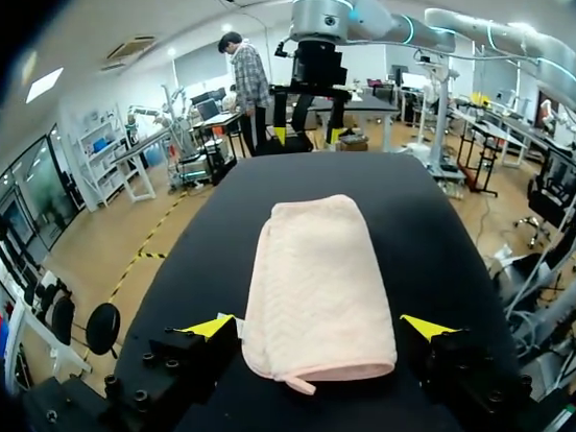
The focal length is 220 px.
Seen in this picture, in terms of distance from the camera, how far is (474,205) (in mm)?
1469

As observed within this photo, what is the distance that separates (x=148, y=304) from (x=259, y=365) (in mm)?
259

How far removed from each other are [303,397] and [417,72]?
4.919 meters

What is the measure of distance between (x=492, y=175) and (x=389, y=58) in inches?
116.75

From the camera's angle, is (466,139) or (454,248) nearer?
(454,248)

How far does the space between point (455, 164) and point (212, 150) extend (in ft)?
8.986

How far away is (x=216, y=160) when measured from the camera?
244.2 centimetres

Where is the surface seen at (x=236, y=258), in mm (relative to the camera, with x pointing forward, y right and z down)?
(412, -100, 79)

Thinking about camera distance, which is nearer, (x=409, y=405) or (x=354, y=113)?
(x=409, y=405)

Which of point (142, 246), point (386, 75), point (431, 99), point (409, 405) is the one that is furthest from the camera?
point (386, 75)

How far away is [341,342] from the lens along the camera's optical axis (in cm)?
21.8

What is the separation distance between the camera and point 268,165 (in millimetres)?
751

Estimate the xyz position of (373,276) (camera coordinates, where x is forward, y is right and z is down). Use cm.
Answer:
(29.8, 12.4, 8.7)

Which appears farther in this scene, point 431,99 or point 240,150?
point 240,150

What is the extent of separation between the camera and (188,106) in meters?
2.642

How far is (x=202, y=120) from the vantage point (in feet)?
6.890

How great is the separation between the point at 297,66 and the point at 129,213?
2.913 metres

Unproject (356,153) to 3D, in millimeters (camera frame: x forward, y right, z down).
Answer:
(746, 239, -227)

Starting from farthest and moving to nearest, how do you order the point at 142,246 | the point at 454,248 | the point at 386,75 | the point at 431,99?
the point at 386,75
the point at 431,99
the point at 142,246
the point at 454,248

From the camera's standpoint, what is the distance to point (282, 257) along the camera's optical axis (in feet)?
1.194

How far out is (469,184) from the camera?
1684 millimetres

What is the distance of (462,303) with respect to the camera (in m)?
0.250

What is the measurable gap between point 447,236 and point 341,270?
25.8cm
